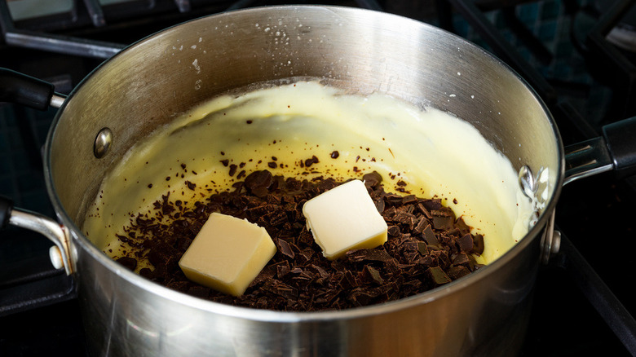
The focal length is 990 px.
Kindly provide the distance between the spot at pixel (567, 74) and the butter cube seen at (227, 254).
189 millimetres
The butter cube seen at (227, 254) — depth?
377 millimetres
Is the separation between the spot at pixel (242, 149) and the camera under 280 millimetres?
no
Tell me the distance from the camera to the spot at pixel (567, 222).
390 millimetres
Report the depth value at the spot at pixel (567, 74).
459 millimetres
